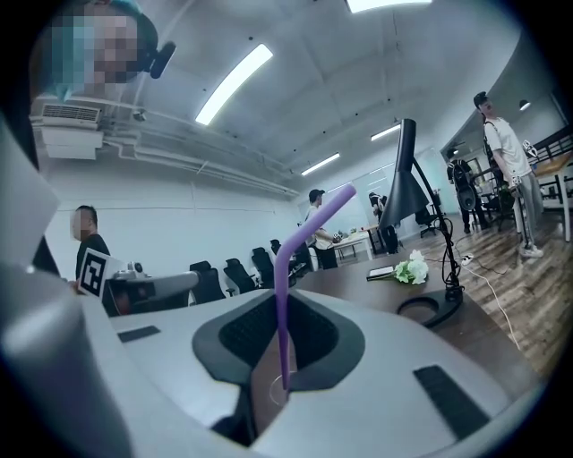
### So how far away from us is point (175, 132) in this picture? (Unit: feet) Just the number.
5.6

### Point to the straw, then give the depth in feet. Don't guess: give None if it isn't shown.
(310, 223), 0.3 feet

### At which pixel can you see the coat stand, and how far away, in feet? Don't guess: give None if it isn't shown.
None

